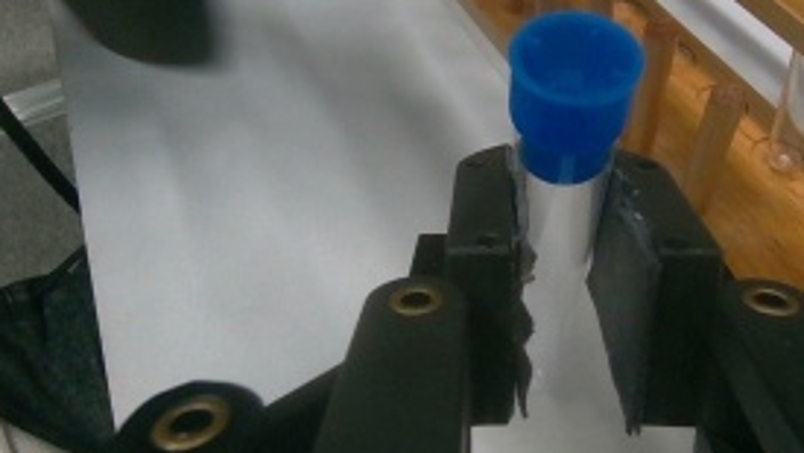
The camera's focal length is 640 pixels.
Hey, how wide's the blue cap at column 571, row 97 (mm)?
13mm
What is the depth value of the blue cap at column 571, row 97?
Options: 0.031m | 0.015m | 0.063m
0.063m
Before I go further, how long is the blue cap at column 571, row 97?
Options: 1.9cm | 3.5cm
1.9cm
